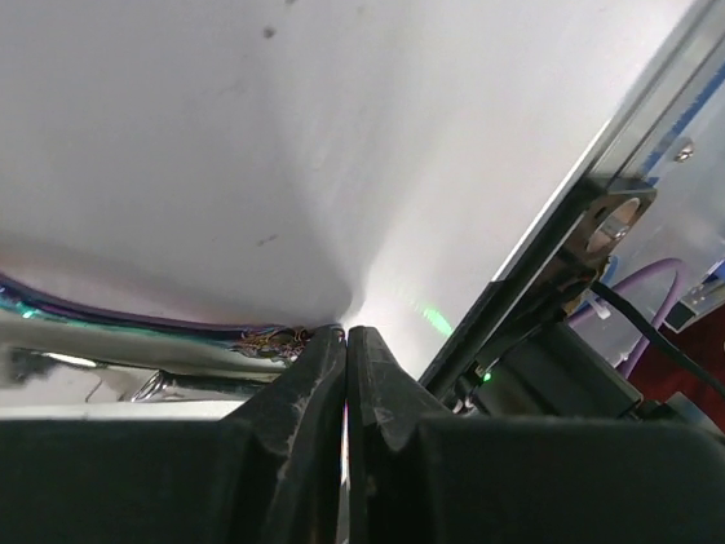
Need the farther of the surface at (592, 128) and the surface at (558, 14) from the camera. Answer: surface at (592, 128)
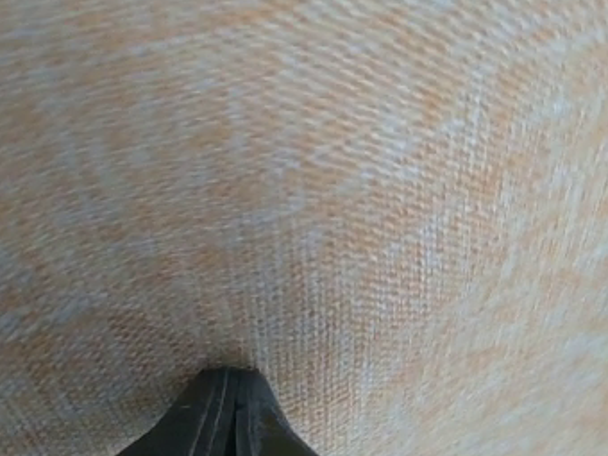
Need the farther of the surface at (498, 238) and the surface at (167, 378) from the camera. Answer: surface at (498, 238)
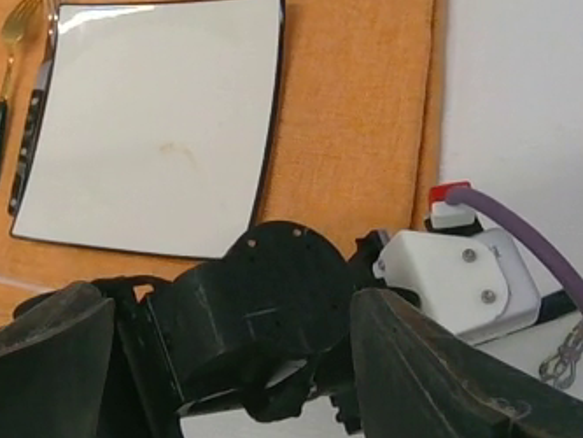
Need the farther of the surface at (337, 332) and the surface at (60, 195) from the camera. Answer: surface at (60, 195)
